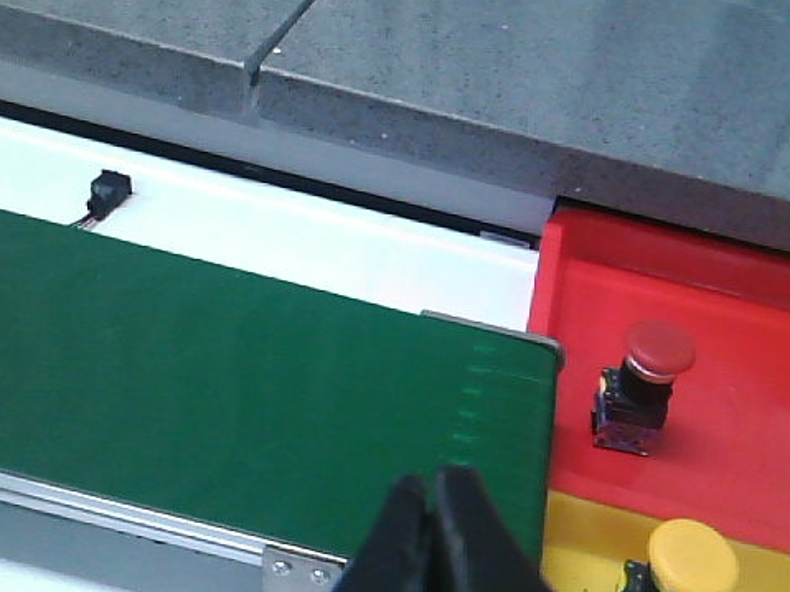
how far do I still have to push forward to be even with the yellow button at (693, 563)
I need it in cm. Around 18.3 cm to go.
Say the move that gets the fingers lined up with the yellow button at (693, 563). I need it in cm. Approximately 10.6 cm right and 14.4 cm down.
